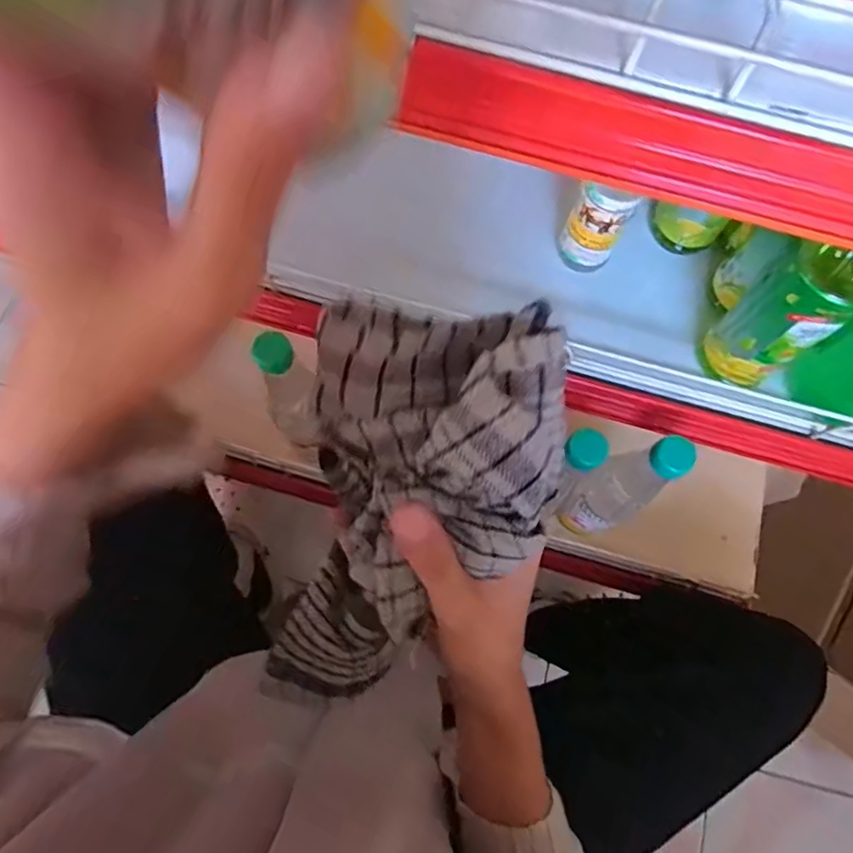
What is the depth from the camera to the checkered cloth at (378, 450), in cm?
23.3
